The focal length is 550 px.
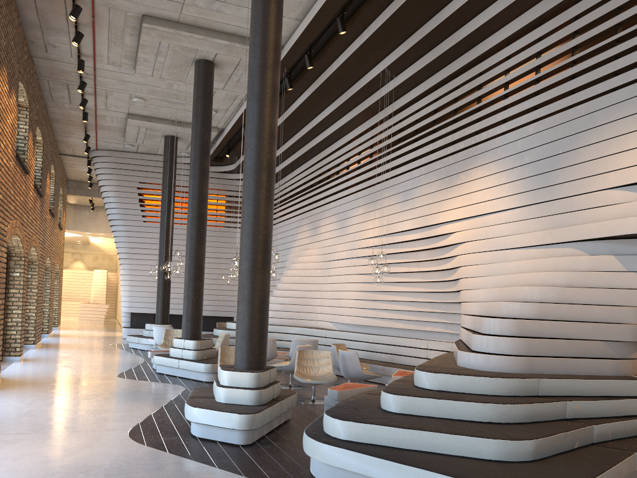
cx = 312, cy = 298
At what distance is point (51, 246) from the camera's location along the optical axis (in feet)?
57.1

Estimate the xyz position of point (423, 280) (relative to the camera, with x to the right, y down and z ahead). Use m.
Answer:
(2.01, -0.33, 9.92)

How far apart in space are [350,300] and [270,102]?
6.27 meters

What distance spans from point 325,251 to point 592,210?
7762 millimetres

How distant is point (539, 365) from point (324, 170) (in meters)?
9.59

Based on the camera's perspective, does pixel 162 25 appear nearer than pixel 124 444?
No

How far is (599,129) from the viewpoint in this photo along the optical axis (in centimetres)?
604

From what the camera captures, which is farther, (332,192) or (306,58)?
(332,192)

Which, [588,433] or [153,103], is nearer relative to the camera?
[588,433]

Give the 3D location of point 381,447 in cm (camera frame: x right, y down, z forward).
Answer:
(55, 119, 438)

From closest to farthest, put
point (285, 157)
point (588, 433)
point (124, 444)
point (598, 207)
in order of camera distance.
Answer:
point (588, 433) < point (124, 444) < point (598, 207) < point (285, 157)

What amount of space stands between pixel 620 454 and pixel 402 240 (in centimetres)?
602

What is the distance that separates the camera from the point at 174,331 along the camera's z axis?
1255 centimetres

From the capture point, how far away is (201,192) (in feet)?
34.0

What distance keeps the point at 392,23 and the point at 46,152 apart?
33.7 ft

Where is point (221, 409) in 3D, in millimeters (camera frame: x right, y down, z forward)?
(-953, 1161, 5745)

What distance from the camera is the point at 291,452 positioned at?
18.0 ft

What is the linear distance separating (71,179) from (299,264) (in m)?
13.5

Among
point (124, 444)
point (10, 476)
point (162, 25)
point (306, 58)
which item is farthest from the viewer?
point (306, 58)

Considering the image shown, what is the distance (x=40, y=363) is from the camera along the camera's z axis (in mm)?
11237

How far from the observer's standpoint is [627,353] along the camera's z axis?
5.64m

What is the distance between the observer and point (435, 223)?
29.3 feet

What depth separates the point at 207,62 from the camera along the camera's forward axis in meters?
10.4
